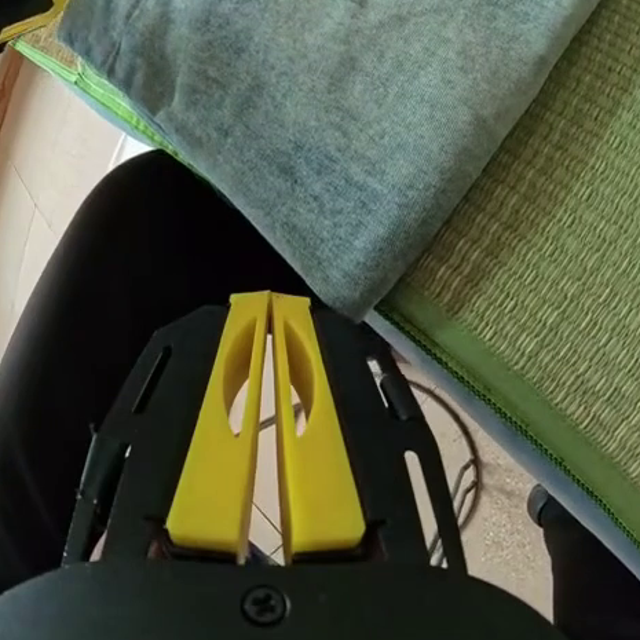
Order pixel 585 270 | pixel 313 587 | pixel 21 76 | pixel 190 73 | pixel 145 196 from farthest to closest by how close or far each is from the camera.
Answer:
pixel 21 76
pixel 145 196
pixel 190 73
pixel 585 270
pixel 313 587

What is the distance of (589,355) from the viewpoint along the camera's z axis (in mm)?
148

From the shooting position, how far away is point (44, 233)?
1602mm

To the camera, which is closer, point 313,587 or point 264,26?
point 313,587

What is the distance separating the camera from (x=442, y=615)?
4.6 centimetres

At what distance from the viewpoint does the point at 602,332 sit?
0.476 ft

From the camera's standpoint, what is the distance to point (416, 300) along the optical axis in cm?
18.1

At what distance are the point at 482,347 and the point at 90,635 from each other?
6.71 inches

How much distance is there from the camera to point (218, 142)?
0.20 m

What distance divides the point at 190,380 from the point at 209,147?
0.554ft

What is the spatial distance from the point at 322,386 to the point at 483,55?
15.4cm

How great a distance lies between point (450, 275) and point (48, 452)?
0.902 feet

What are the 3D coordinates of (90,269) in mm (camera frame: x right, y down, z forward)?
(-164, -36, 242)

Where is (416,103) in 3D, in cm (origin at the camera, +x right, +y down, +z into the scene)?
(4.4, -9.3, 15.2)

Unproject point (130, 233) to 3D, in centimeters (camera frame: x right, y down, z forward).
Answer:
(-13.5, -6.2, 24.9)

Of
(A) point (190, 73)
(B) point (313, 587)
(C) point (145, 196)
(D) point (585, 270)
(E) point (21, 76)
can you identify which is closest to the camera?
(B) point (313, 587)

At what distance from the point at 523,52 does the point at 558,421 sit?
161 mm

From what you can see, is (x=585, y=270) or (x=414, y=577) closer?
(x=414, y=577)

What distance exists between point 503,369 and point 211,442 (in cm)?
13.8

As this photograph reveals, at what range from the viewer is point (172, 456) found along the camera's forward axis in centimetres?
6.9

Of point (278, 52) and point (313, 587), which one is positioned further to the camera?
point (278, 52)

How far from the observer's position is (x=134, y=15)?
8.08 inches

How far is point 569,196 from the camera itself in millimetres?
149
